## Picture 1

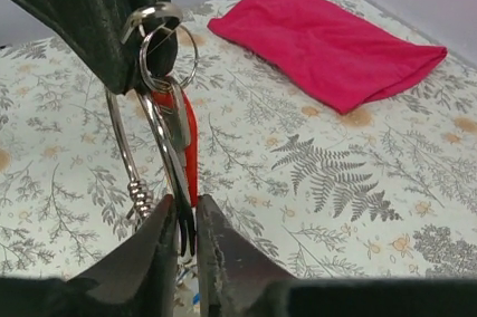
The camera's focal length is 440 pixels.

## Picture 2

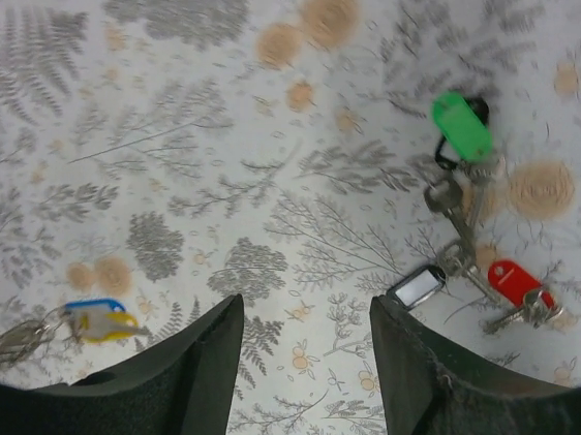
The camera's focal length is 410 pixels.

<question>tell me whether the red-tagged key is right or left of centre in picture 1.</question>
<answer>left</answer>
